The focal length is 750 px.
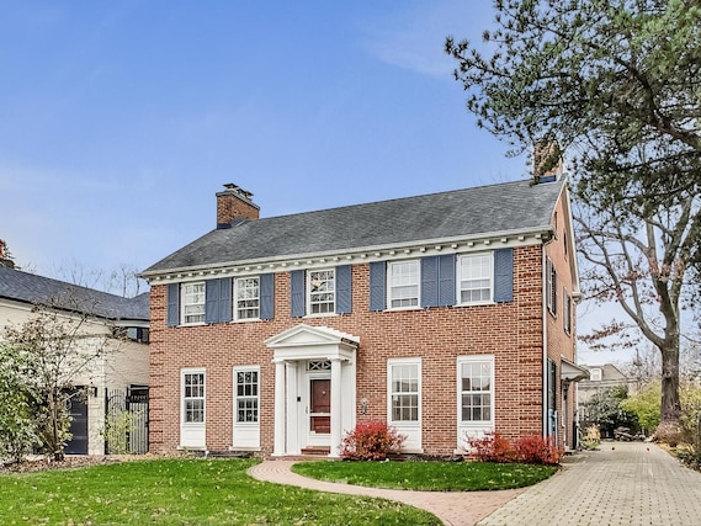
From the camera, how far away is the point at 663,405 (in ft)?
98.8

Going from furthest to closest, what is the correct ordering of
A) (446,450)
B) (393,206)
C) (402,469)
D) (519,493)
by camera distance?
(393,206) > (446,450) > (402,469) > (519,493)

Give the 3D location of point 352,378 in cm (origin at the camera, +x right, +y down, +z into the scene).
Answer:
(7, 305, 1967)

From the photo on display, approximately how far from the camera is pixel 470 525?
9751 millimetres

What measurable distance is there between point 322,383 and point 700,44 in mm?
15043

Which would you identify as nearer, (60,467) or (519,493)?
(519,493)

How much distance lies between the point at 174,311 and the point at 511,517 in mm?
14810

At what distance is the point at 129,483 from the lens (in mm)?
13517

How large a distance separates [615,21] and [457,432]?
42.3 feet

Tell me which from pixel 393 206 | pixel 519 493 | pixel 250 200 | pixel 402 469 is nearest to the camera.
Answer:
pixel 519 493

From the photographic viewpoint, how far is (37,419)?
18986 mm

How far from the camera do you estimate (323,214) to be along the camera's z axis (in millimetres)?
24051

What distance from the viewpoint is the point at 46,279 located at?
28.8 metres

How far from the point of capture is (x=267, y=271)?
21448mm

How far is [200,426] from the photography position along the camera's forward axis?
21784 millimetres

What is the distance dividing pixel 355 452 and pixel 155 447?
7.15 meters

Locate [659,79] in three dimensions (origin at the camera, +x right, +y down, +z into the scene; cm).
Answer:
(306, -182, 737)

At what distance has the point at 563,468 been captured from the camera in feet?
56.6

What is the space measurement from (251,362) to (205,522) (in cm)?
1182

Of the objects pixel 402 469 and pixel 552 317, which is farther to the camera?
pixel 552 317

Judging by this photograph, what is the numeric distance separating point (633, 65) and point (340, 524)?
6330 mm

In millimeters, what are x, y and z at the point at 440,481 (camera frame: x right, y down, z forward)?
(1638, 3972, 13579)

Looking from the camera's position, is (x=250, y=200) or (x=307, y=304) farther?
(x=250, y=200)
